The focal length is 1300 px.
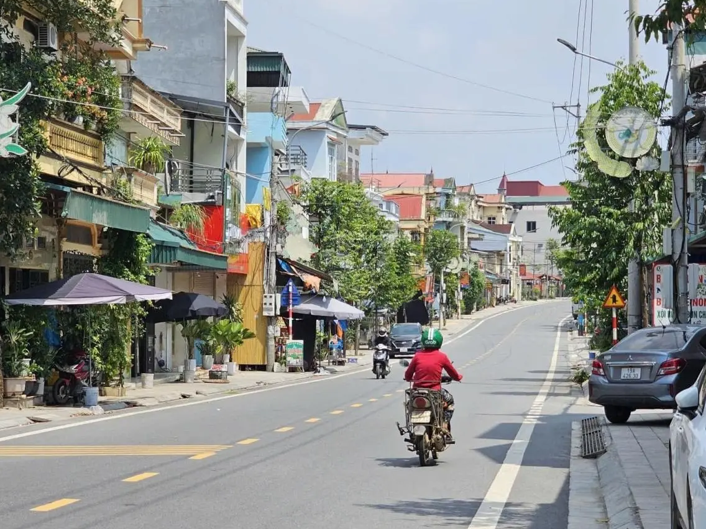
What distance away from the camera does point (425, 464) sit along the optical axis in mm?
15491

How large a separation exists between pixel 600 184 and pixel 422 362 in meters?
22.6

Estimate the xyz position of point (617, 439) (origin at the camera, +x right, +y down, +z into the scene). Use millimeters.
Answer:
(3624, 2406, 17712)

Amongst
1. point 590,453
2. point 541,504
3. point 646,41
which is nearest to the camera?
point 646,41

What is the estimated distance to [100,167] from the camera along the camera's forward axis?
30.2 meters

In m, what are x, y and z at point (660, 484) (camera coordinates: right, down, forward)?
(2.99, 2.14, 12.53)

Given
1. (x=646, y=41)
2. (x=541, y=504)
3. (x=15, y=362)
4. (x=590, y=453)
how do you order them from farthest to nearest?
(x=15, y=362) → (x=590, y=453) → (x=541, y=504) → (x=646, y=41)

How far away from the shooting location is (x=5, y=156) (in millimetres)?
22500

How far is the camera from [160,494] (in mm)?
12369

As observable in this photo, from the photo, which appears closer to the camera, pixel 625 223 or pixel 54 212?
pixel 54 212

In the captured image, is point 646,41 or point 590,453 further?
point 590,453

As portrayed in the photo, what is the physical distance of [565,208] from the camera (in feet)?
127

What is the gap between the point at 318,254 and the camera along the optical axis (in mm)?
67045

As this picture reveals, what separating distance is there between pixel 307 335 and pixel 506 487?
36.9 meters

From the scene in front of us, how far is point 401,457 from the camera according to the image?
16.4 metres

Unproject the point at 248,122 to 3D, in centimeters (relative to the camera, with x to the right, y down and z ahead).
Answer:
(-449, -615, 5594)

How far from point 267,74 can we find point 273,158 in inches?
502

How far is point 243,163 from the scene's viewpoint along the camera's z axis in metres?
51.8

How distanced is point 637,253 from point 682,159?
1027 centimetres

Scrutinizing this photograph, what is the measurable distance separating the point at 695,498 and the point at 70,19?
21224 mm

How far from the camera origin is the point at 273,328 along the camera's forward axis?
46.7 metres

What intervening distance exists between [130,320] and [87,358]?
121 inches

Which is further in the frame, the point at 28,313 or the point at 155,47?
the point at 155,47
